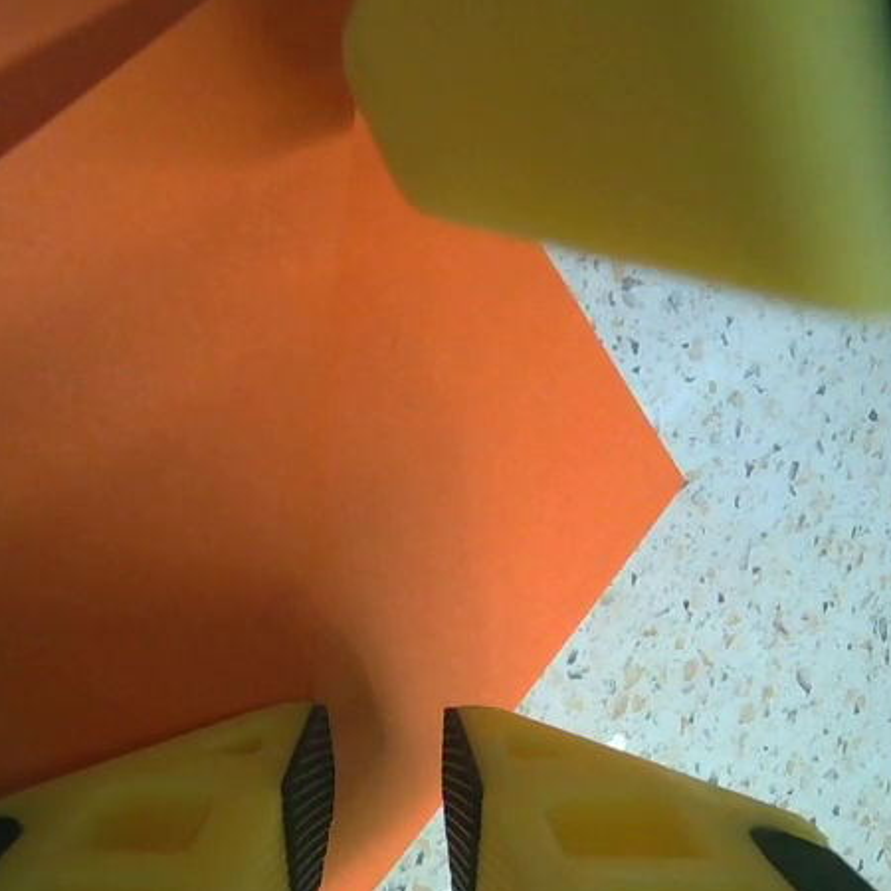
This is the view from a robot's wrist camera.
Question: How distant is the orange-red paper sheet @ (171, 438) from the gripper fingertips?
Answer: 4.4 centimetres.

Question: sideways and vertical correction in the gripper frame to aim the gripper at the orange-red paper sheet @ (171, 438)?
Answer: 2.3 centimetres left / 3.7 centimetres up.

